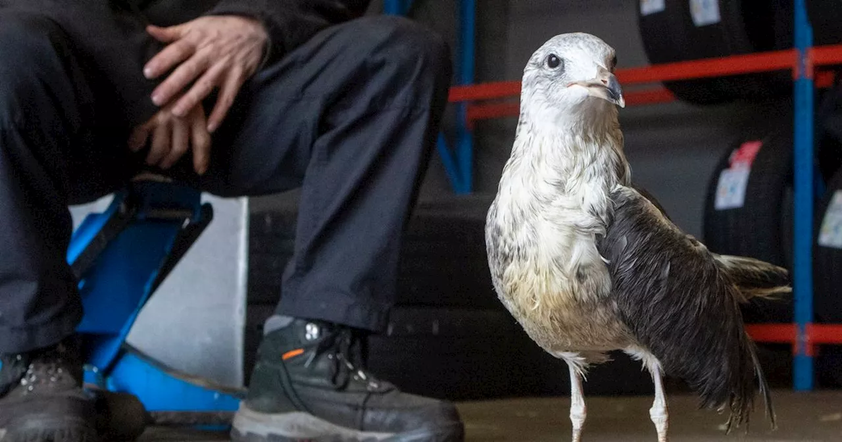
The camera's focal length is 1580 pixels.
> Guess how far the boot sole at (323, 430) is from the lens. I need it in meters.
roughly 1.9 metres
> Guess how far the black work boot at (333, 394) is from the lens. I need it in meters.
roughly 1.9 metres
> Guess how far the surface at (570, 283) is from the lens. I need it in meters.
roughly 1.6 metres
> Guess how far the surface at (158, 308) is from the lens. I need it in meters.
roughly 2.5 metres
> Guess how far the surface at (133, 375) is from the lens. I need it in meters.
roughly 2.1 metres
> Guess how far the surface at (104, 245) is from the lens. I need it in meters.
roughly 2.0 metres
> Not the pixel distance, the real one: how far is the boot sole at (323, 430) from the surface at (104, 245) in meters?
roughly 0.4 metres
